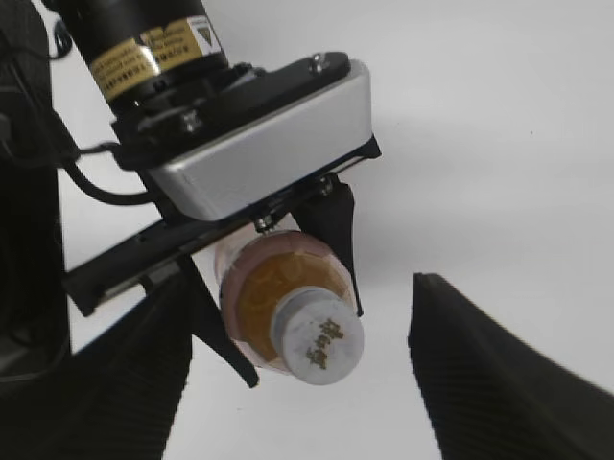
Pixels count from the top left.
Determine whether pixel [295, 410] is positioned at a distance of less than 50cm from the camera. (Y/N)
Y
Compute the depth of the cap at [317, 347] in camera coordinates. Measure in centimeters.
16.0cm
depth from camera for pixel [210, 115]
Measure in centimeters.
14.3cm
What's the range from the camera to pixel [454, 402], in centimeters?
9.3cm
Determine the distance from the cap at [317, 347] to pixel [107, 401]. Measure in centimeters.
9.6cm
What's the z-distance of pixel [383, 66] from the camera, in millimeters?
386mm
